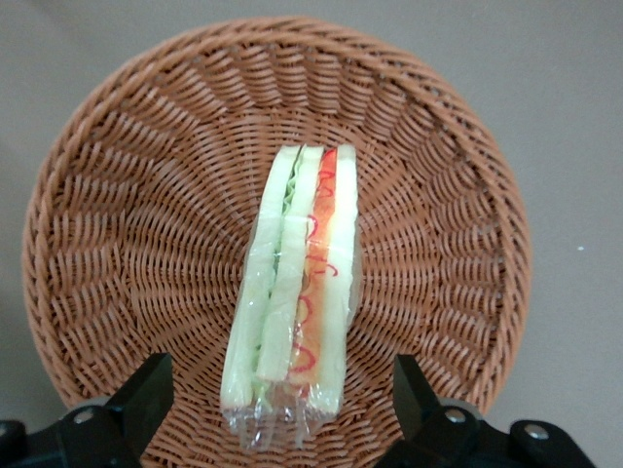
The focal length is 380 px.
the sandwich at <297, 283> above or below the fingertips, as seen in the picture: above
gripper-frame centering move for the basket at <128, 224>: left by 11.5 centimetres and up by 4.6 centimetres
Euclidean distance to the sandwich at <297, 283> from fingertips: 3.3 centimetres
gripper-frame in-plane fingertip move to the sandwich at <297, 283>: right by 0.5 centimetres and up by 3.1 centimetres
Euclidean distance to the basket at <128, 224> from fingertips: 16.2 centimetres
